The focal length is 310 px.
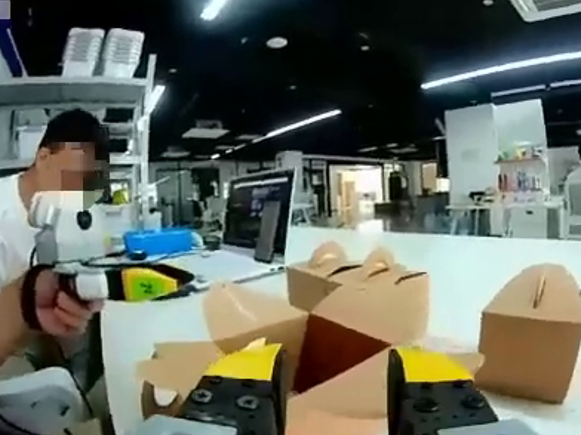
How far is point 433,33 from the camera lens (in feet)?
8.373

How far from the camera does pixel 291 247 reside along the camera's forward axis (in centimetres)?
108.7

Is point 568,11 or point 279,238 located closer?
point 279,238

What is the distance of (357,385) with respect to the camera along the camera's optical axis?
150 millimetres

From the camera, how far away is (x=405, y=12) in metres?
2.292

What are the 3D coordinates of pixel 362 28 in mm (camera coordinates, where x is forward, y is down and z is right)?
(2689, -1916, 670)

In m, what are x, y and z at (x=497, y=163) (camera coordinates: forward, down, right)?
(3.291, -0.675, 2.596)

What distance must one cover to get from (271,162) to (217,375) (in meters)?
5.760

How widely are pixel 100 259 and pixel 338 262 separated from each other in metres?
0.323

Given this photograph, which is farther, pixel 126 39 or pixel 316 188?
pixel 316 188

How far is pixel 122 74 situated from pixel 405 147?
4719 millimetres

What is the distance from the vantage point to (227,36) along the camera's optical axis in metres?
2.901

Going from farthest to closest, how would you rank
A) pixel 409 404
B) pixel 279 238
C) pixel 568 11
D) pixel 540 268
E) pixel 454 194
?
pixel 454 194, pixel 568 11, pixel 279 238, pixel 540 268, pixel 409 404

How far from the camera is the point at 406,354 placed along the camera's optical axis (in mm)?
102

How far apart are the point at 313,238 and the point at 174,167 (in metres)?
5.176

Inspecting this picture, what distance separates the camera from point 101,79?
1.711 metres

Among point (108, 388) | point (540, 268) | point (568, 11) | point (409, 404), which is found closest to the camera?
point (409, 404)

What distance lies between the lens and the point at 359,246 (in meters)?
1.040

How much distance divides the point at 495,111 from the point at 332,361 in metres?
4.434

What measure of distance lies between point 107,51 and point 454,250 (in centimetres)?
247.6

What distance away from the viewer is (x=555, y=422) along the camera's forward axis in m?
0.139

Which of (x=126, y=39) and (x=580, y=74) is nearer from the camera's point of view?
(x=126, y=39)

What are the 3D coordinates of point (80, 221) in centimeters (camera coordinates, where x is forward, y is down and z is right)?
(27.5, 0.7, -22.2)
